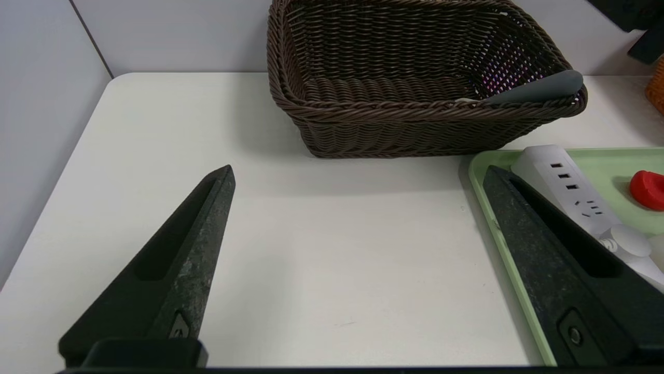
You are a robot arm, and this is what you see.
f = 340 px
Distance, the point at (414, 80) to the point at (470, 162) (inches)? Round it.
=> 6
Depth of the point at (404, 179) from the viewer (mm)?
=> 360
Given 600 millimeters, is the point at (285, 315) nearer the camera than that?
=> Yes
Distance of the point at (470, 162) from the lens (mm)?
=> 364
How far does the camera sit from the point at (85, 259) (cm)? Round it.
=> 29
